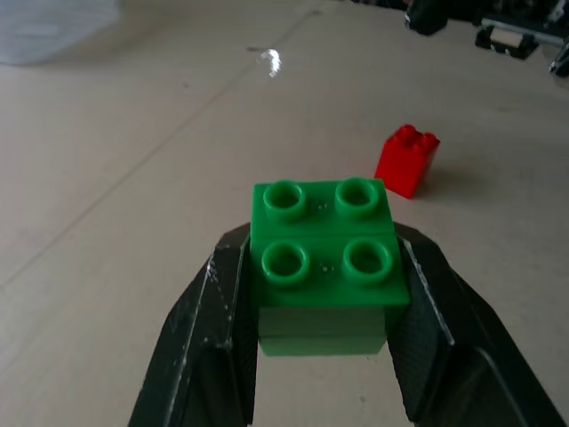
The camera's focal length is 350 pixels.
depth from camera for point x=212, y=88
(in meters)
0.364 m
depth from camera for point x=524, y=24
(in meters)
0.202 m
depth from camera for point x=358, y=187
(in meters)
0.084 m
